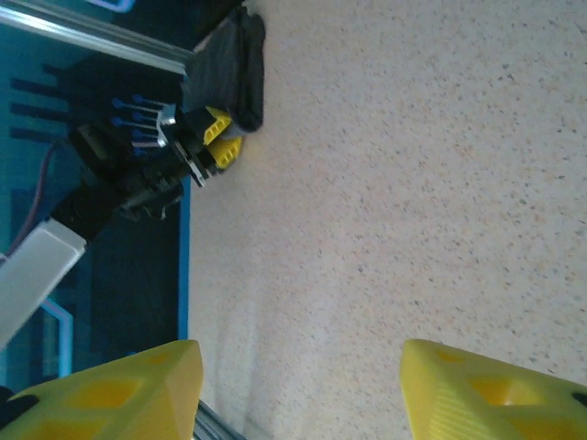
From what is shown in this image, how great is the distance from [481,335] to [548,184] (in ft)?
0.409

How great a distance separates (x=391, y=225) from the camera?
1.153ft

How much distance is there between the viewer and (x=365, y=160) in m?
0.379

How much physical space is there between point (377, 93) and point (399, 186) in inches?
4.05

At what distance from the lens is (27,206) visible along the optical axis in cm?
64.0

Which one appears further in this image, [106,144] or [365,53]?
[106,144]

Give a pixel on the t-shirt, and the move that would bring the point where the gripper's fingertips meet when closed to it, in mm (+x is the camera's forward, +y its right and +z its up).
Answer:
(231, 69), offset (437, -95, 264)

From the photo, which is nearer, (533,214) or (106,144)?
(533,214)

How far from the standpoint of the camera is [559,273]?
243mm

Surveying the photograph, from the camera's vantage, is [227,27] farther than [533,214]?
Yes

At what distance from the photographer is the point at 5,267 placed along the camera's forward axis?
1.268ft

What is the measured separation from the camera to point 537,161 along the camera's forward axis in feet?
0.835

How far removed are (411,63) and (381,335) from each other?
265mm

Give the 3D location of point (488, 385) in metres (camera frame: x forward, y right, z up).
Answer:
(0.070, 0.038, -0.032)

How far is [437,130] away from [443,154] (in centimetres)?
2.3

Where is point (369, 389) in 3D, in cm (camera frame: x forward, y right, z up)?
(36.7, 7.6, -17.0)

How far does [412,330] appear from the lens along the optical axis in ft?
1.083

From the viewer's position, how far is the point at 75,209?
427 mm
